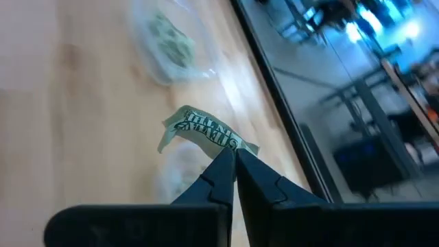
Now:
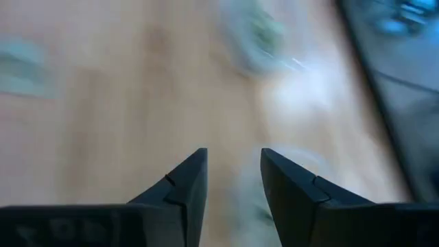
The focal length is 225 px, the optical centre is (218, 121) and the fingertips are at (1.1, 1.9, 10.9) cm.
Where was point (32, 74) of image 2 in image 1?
out of view
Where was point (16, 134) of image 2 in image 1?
out of view
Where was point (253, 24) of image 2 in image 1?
[165, 38]
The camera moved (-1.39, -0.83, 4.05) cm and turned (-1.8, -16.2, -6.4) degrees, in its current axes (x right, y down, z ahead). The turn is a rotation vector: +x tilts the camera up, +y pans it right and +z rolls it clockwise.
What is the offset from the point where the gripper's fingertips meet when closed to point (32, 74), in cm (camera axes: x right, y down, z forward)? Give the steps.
Match in image 1: out of view, so can't triangulate
Depth by eye: about 15.6 cm
Right of the camera: about -13.1 cm
Down from the camera: about -3.3 cm
From the fingertips = (right, down, depth) - fingertips = (-13.1, -3.3, 15.6) - (1.1, 1.9, 10.9) = (-14.2, -5.2, 4.7) cm
If I closed now, would that point be between the fingertips? no
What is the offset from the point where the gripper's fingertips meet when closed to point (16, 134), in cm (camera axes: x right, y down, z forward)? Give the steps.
Match in image 1: out of view, so can't triangulate
Depth by eye: about 14.4 cm
Right of the camera: about -13.1 cm
Down from the camera: about 0.8 cm
From the fingertips = (right, down, depth) - fingertips = (-13.1, 0.8, 14.4) - (1.1, 1.9, 10.9) = (-14.2, -1.1, 3.5) cm
If I closed now, would that point be between the fingertips? no
